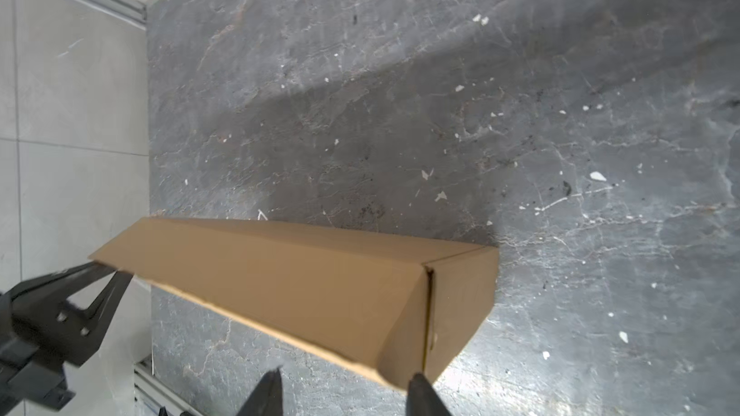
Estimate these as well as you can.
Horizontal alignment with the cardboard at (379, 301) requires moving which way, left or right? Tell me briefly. right
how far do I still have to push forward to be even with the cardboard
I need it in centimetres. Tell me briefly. Roughly 3cm.
